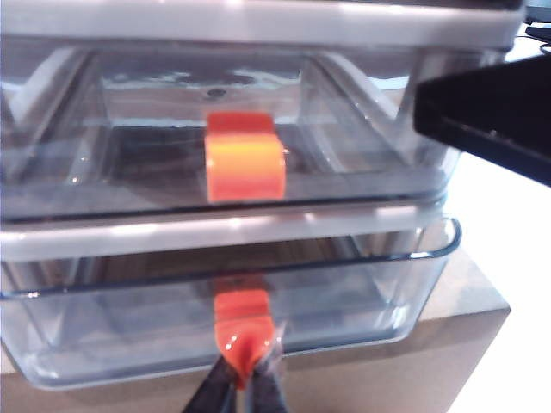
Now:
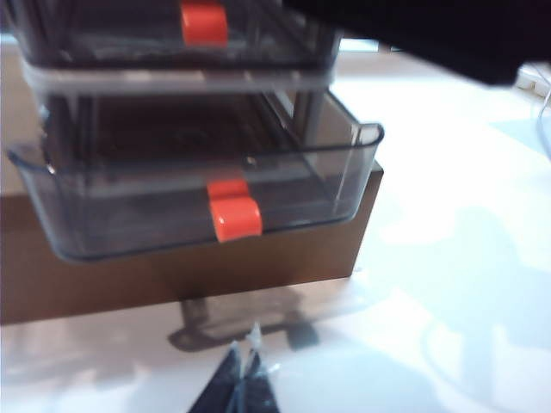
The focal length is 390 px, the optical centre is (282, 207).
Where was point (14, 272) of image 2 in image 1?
out of view
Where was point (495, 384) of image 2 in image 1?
out of view
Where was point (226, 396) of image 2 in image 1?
on the gripper
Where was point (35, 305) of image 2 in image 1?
out of view
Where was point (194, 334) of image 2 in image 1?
out of view
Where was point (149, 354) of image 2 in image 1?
out of view
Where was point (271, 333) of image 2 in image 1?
out of view
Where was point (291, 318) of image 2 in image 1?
out of view
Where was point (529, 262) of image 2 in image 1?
out of view
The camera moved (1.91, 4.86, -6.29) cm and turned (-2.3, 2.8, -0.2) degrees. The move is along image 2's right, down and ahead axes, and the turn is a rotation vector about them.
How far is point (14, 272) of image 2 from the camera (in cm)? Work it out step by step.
Match in image 1: out of view, so can't triangulate
Estimated depth ≈ 20.6 cm
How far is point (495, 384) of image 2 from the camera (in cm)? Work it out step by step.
Match in image 1: out of view, so can't triangulate
Estimated depth ≈ 23.5 cm
